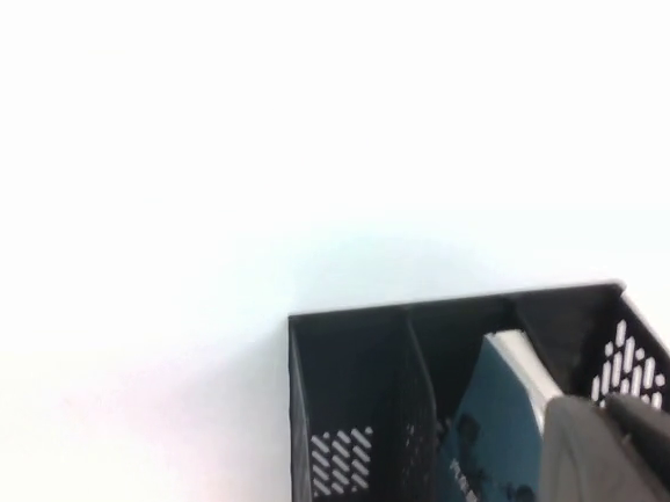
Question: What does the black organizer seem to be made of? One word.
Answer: Plastic

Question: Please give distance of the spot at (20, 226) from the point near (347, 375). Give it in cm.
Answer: They're about 25.8 centimetres apart.

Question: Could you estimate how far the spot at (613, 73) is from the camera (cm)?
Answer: The spot at (613, 73) sits about 43.3 centimetres away.

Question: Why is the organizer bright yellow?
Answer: The organizer is actually black, not yellow.

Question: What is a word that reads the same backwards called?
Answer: A palindrome

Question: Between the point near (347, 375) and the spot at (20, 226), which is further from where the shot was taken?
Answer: the point near (347, 375)

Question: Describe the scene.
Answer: A black organizer with dividers and slotted cutouts sits against a bright white background. A blue book-like item with pale edges stands in one of its compartments. Part of a blurry grey gripper shows at the lower right.

